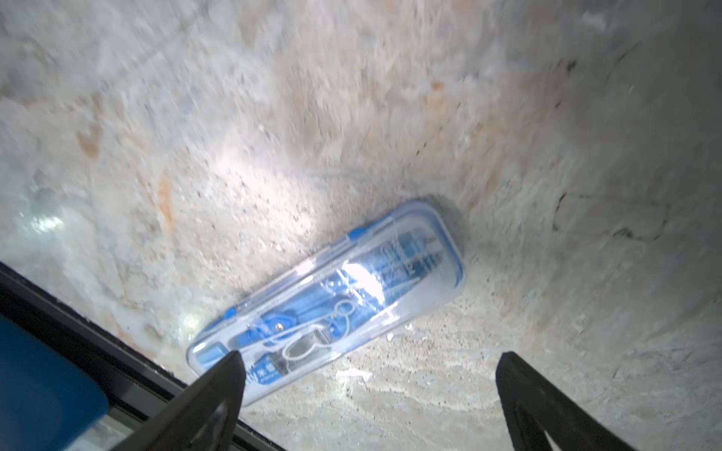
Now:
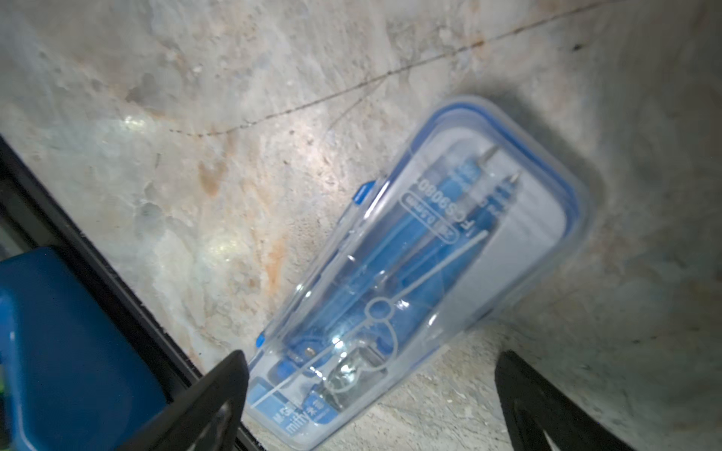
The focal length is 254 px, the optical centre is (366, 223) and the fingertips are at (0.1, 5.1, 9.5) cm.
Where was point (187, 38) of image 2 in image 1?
[38, 30]
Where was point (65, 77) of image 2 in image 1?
out of view
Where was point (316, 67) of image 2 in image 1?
[145, 25]
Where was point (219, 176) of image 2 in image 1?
[96, 139]
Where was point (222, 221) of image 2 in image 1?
[111, 179]
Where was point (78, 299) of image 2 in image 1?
out of view
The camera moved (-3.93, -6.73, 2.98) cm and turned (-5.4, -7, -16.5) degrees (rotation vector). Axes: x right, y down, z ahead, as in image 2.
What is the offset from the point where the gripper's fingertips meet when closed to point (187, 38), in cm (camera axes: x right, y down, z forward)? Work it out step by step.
Same point in image 1: (38, 30)
Lens distortion: small
Without the rotation = (38, 30) rotated by (5.4, 7, 16.5) degrees = (150, -63)
Disparity in y = -63 - 38 = -101 px
Pixels from centre = -63 - 223 = -286 px
Depth = (focal length * move down - pixels from centre * move ahead) / disparity = (254 * (-6.73) - (-286) * 2.98) / (-101) = (-1709.42 - (-852.28)) / (-101) = -857.14 / (-101) = 8.5 cm
Right of the camera ≈ -6.0 cm
Down from the camera ≈ -5.8 cm
Offset = (right, down, depth) - fingertips = (-6.0, -5.8, 8.5) - (0.1, 5.1, 9.5) = (-6.1, -10.9, -1.0) cm
Between the fingers? no
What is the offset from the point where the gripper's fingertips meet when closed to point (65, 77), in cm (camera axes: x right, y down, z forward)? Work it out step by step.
Same point in image 1: out of view, so can't triangulate
Depth by eye ≈ 11.0 cm
Right of the camera ≈ -13.1 cm
Down from the camera ≈ -5.9 cm
Offset = (right, down, depth) - fingertips = (-13.1, -5.9, 11.0) - (0.1, 5.1, 9.5) = (-13.2, -11.0, 1.5) cm
Between the fingers? no
